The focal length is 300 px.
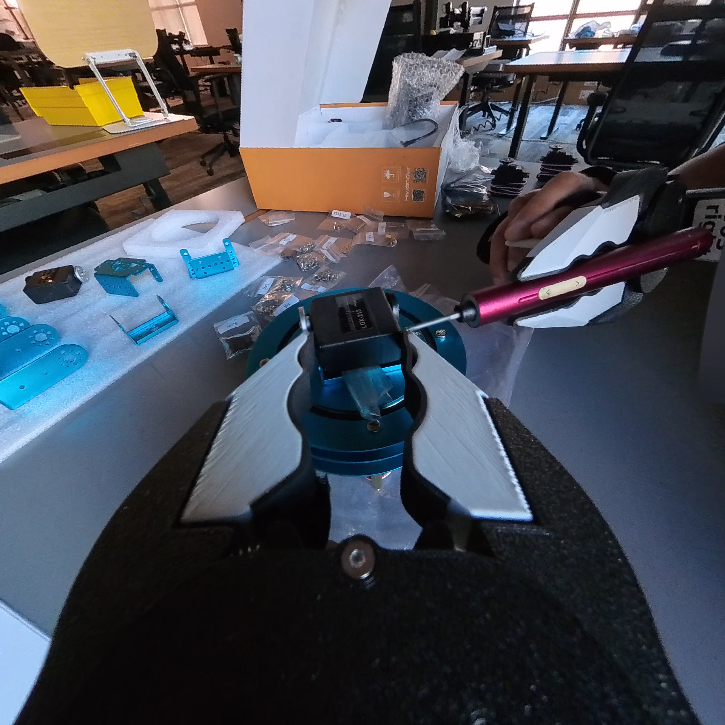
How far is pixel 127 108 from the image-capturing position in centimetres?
104.4

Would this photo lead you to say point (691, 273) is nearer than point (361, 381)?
No

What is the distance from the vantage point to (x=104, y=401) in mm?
249

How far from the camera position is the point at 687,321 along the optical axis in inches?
10.80

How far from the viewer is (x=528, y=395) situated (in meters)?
0.23

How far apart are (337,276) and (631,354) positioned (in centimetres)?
28.7

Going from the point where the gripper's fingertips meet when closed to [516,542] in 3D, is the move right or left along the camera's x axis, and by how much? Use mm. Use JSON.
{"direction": "right", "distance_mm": 29}

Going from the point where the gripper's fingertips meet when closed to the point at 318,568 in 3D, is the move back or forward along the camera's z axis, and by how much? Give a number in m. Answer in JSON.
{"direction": "back", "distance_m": 0.102}

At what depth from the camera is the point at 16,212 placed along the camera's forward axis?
0.82m

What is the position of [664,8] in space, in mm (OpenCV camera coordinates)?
(1290, -1511, 1300)

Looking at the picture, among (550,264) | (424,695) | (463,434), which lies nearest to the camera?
(424,695)

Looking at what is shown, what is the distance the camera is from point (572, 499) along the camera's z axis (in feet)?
0.21

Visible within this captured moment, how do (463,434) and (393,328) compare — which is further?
(393,328)

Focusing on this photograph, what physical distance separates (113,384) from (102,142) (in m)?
1.01

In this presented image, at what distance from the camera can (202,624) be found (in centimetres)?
4.4

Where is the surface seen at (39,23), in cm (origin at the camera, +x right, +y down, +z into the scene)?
(-78.6, -82.5, 74.0)

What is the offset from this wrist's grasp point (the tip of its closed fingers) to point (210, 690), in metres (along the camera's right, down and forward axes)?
(-0.019, 0.056, -0.114)

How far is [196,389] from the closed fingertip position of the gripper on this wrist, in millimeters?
175

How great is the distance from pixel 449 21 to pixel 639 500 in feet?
15.25

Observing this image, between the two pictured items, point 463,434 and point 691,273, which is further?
point 691,273

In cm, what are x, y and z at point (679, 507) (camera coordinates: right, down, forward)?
(18.3, 8.4, 17.6)

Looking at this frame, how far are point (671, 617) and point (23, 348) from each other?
0.49m

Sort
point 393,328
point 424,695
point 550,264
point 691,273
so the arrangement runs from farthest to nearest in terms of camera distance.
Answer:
point 691,273, point 550,264, point 393,328, point 424,695

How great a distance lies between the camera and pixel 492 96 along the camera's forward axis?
13.315 ft

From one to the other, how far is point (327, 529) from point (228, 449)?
0.13m

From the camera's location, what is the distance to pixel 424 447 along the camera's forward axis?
0.08 meters

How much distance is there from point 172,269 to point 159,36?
3443 millimetres
